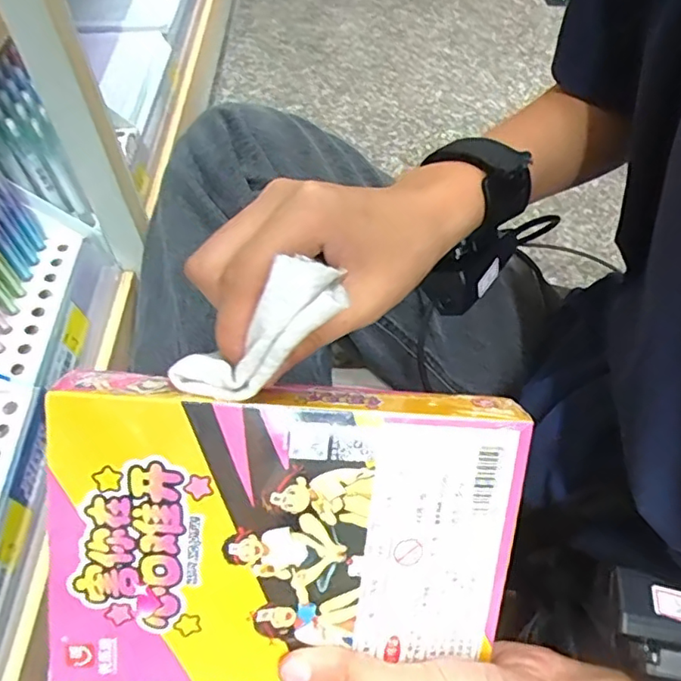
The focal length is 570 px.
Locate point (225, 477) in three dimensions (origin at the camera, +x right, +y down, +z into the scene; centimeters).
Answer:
(-4.5, 5.4, 23.1)

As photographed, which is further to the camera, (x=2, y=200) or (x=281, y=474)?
(x=2, y=200)

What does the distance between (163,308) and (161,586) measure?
282 millimetres

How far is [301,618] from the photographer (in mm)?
250

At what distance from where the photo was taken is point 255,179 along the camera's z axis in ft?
1.439

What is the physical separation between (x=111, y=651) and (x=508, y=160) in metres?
0.288

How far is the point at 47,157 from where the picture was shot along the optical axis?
45.3 centimetres

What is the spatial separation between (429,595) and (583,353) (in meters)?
0.209

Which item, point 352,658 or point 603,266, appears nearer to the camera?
point 352,658

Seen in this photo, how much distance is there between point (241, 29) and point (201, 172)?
2.229ft

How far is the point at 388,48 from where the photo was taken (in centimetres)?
96.0

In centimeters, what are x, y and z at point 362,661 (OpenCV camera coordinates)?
(1.0, 13.8, 25.0)

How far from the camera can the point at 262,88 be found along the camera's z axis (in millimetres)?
898

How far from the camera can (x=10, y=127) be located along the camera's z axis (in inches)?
16.86

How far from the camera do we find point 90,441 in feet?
0.730

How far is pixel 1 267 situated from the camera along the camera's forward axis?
0.430 m

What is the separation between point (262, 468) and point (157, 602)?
7.3cm

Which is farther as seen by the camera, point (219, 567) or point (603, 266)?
point (603, 266)

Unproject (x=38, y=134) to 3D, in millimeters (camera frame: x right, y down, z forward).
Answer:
(-225, -154, 439)

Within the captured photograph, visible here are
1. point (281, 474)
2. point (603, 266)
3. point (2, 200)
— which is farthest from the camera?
point (603, 266)

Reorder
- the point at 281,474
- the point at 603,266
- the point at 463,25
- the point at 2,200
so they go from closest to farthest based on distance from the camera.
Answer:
the point at 281,474, the point at 2,200, the point at 603,266, the point at 463,25

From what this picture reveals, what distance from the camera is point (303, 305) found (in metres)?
0.214

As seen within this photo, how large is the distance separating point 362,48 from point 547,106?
724 millimetres
